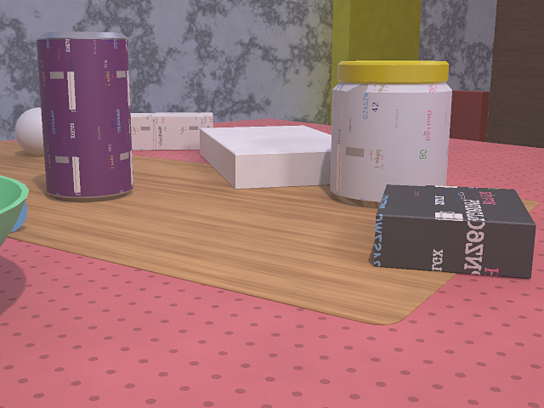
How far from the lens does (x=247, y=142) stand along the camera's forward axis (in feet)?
1.982

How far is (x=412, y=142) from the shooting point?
462 mm

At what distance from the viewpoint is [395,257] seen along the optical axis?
345 mm

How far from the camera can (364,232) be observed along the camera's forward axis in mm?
415

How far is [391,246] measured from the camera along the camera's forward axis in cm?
34.4

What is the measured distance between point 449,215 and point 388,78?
14.7 centimetres

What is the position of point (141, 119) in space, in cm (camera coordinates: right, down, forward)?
(-14.6, -9.5, 74.6)

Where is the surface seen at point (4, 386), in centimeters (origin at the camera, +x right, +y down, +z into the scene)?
(-8.9, 6.1, 22.0)

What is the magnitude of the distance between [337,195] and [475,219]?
0.568 feet

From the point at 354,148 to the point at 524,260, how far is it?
0.170 meters

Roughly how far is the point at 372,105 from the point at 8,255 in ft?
0.828

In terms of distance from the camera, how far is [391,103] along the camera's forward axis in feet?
1.497

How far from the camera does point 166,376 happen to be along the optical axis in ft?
0.751

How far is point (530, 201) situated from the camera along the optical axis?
1.653 ft

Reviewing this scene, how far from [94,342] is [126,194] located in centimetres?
26.7

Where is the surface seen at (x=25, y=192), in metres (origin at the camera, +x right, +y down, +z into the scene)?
(-0.109, -0.005, 0.294)

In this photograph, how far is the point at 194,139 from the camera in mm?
756

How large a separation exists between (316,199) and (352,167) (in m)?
0.043
